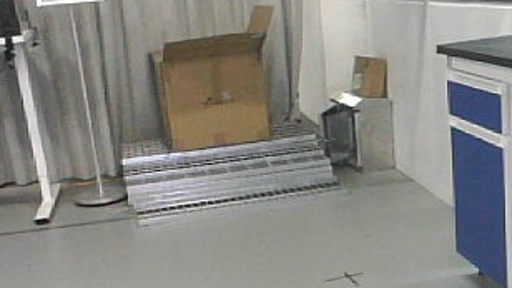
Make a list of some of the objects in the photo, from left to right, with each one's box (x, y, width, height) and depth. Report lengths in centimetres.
1. stacked metal platform: [121, 122, 220, 99]; 377.9 cm
2. cardboard box: [161, 7, 112, 143]; 393.6 cm
3. cardboard box: [351, 57, 36, 41]; 409.2 cm

